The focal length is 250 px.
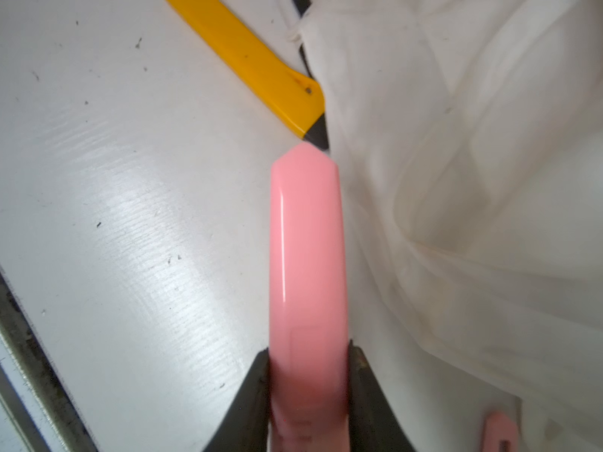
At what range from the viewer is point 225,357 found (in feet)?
0.602

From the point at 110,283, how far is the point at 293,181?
0.159 m

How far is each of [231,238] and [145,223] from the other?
0.058 meters

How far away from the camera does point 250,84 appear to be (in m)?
0.176

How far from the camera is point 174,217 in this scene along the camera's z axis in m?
0.178

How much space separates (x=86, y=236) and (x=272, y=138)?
0.462ft

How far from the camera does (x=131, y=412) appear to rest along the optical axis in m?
0.176

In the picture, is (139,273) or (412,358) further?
(412,358)

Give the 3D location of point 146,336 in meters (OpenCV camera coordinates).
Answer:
(-0.107, 0.071, 0.176)

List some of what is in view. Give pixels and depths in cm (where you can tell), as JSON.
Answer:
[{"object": "pouch", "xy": [484, 196]}, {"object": "pink knife", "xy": [307, 254], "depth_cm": 8.8}, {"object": "yellow cutter", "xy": [249, 58], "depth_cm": 17.3}]

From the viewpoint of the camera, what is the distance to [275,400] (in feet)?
0.271

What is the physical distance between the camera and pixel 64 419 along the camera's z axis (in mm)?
171

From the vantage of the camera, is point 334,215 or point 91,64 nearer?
point 334,215

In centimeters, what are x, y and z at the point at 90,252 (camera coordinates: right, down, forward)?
(-14.1, 1.7, 17.1)

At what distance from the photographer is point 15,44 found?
163 mm

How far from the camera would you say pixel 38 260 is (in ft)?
0.549

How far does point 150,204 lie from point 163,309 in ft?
0.223

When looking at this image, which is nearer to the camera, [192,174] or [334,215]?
[334,215]
